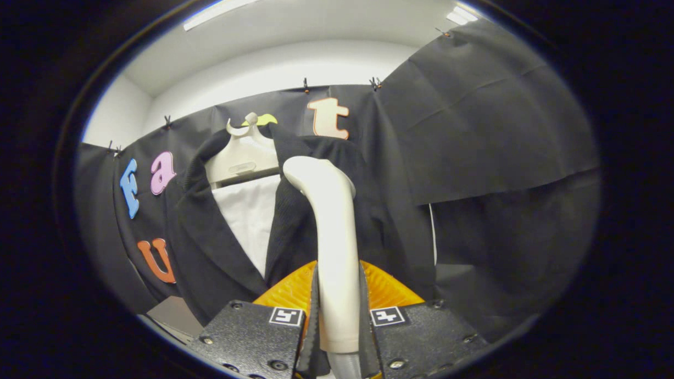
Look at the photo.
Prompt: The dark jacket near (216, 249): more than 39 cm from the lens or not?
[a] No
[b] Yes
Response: a

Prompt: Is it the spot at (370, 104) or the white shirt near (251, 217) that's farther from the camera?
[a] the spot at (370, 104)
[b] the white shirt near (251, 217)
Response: a

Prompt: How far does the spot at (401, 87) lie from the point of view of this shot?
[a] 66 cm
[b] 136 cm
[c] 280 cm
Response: a

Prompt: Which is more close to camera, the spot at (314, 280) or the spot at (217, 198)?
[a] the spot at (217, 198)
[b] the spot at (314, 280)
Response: b

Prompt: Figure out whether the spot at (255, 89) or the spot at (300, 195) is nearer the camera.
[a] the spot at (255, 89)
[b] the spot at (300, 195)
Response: b

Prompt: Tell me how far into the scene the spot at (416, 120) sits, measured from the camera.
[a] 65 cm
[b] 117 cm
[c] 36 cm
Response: a

